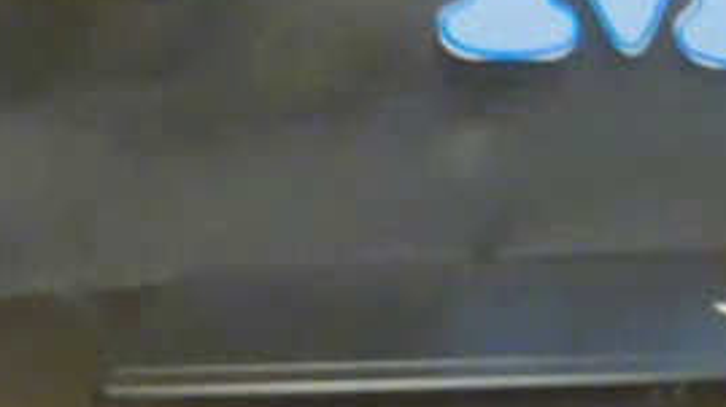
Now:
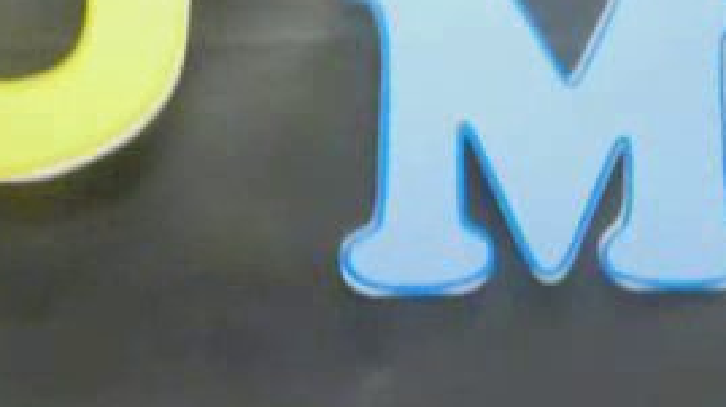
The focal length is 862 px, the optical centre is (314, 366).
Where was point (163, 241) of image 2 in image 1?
[268, 20]
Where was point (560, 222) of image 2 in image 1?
[638, 2]
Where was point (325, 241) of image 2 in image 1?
[422, 12]
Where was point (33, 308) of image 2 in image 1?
[150, 79]
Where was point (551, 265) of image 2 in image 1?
[632, 39]
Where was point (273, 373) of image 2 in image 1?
[379, 134]
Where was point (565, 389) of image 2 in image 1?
[647, 157]
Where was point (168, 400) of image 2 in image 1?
[280, 160]
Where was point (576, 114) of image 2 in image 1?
out of view
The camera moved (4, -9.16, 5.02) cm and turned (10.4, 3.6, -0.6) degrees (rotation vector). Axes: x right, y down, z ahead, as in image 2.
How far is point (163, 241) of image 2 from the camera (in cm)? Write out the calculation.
In image 1: (268, 20)
Lens distortion: too large to triangulate
Depth ≈ 62.6 cm
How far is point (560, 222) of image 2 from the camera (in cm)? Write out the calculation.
In image 1: (638, 2)
Lens distortion: too large to triangulate
Depth ≈ 65.4 cm
